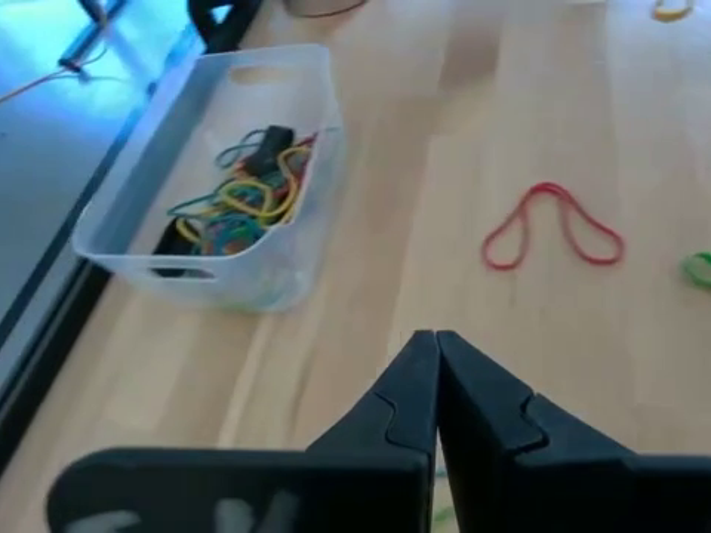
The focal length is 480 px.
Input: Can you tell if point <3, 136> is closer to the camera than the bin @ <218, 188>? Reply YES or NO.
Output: NO
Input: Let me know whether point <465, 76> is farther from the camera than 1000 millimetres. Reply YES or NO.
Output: NO
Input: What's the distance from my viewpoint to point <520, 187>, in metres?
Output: approximately 0.343 metres
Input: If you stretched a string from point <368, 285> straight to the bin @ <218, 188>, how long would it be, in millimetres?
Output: approximately 158 millimetres
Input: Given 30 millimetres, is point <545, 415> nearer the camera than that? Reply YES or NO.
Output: NO
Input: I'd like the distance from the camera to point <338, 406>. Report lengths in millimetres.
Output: approximately 288 millimetres
